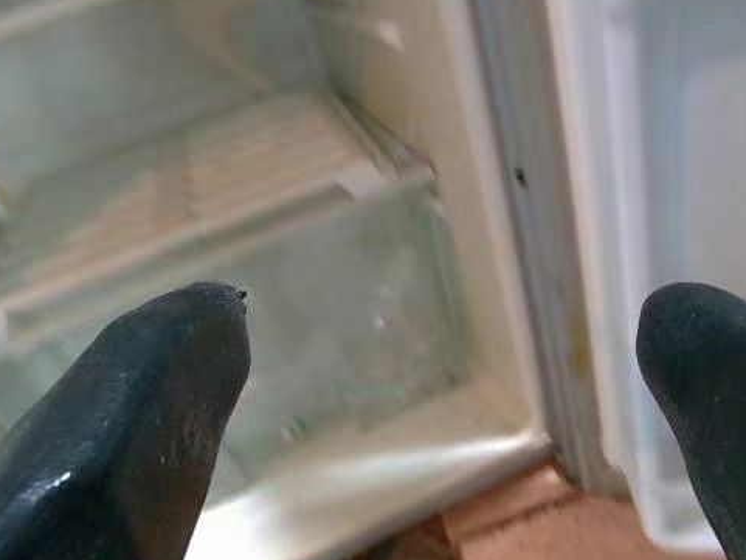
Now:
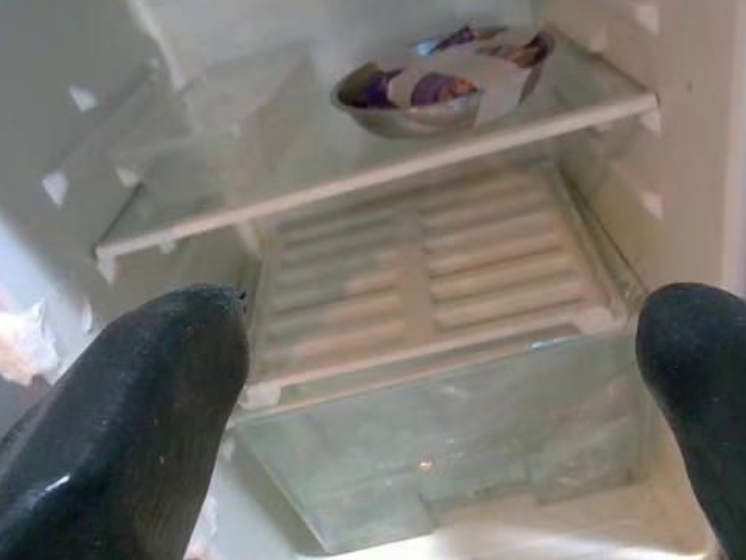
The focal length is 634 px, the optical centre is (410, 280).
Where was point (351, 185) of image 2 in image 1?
[32, 21]
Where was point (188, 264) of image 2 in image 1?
out of view
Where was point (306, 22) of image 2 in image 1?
out of view
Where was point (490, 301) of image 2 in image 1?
[253, 186]
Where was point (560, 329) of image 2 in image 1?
[329, 196]
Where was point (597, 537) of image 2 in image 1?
[426, 445]
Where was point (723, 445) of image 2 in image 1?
on the gripper
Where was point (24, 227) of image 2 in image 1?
out of view
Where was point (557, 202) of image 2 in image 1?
[325, 103]
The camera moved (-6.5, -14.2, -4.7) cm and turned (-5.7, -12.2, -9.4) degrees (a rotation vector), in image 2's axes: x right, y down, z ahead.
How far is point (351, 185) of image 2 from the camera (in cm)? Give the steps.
In image 1: (32, 21)
Lens distortion: small
With the camera's turn undone = (32, 21) rotated by (5.7, 12.2, 9.4) degrees = (231, -74)
Disparity in y = -74 - 185 = -259 px
Pixels from centre = -74 - 280 = -354 px
Depth = (focal length * move down - pixels from centre * move ahead) / disparity = (634 * (-14.2) - (-354) * (-4.7)) / (-259) = (-9002.8 - 1663.8) / (-259) = -10666.6 / (-259) = 41.2 cm
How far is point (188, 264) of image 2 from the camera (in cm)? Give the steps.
In image 1: out of view, so can't triangulate
Estimated depth: about 54.2 cm
